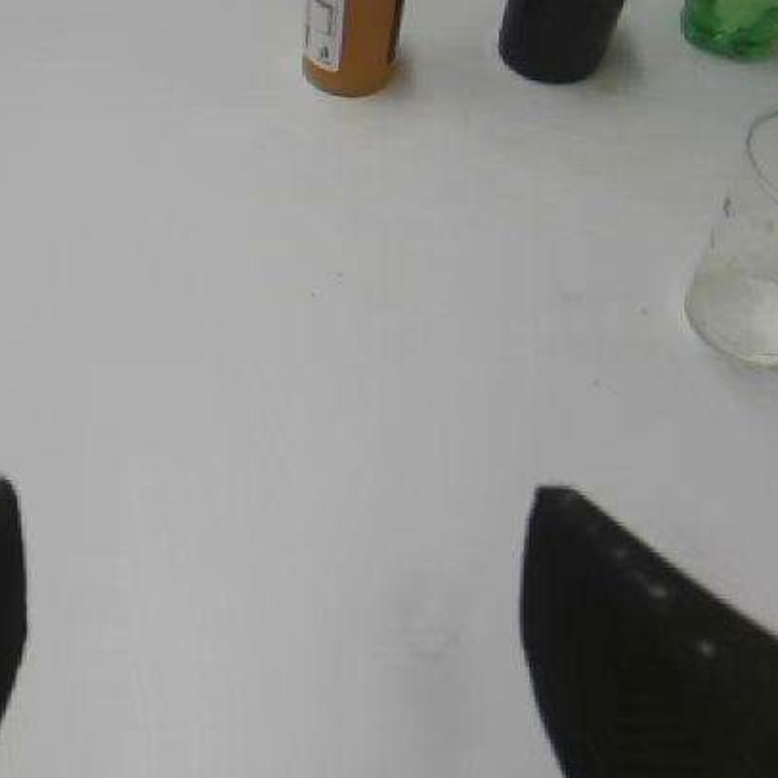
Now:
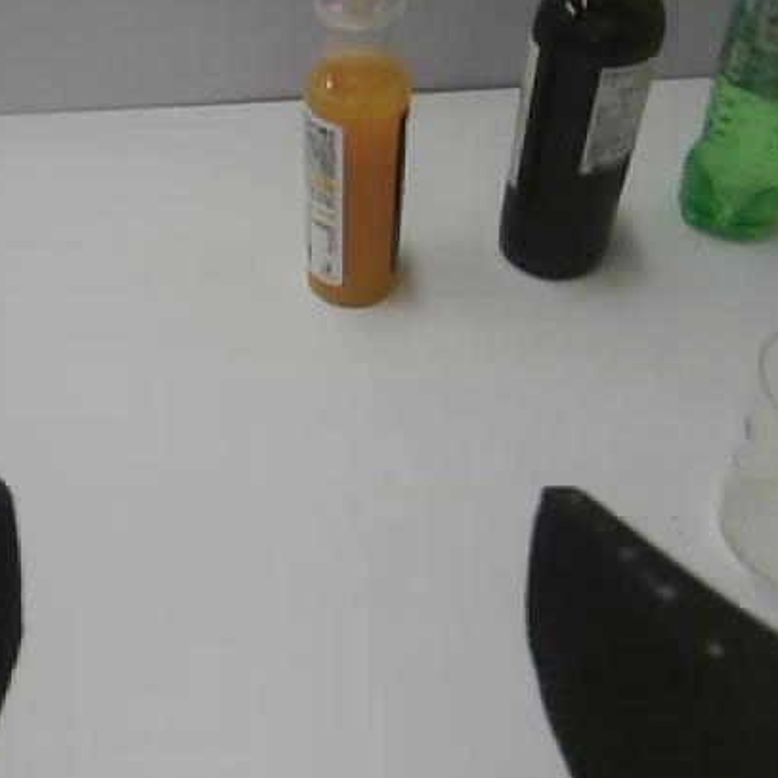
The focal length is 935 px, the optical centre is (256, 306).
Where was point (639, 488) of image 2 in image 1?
[611, 275]
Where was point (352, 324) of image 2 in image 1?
[348, 115]
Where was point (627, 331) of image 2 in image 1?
[617, 136]
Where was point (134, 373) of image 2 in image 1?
[126, 145]
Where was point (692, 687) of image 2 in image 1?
on the gripper
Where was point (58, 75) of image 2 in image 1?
out of view
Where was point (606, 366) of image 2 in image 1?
[593, 166]
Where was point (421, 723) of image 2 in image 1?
[386, 460]
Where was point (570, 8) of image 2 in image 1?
out of view
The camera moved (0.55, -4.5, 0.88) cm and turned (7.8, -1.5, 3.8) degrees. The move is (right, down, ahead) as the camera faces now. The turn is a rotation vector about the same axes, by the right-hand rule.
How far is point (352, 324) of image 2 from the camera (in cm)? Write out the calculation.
Match in image 1: (348, 115)
Lens distortion: small
Without the rotation = (348, 115) rotated by (-7.8, 1.5, -3.8) degrees = (362, 238)
Parallax in y = 238 - 324 = -86 px
Pixels from centre = 238 - 306 = -68 px
Depth = (focal length · move down - pixels from centre · move ahead) / parallax = (935 · (-4.5) - (-68) · 0.88) / (-86) = (-4207.5 - (-59.84)) / (-86) = -4147.66 / (-86) = 48.2 cm
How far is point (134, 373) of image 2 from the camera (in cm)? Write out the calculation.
Match in image 1: (126, 145)
Lens distortion: small
Without the rotation = (126, 145) rotated by (-7.8, 1.5, -3.8) degrees = (146, 282)
Parallax in y = 282 - 373 = -91 px
Pixels from centre = 282 - 306 = -24 px
Depth = (focal length · move down - pixels from centre · move ahead) / parallax = (935 · (-4.5) - (-24) · 0.88) / (-91) = (-4207.5 - (-21.12)) / (-91) = -4186.38 / (-91) = 46.0 cm
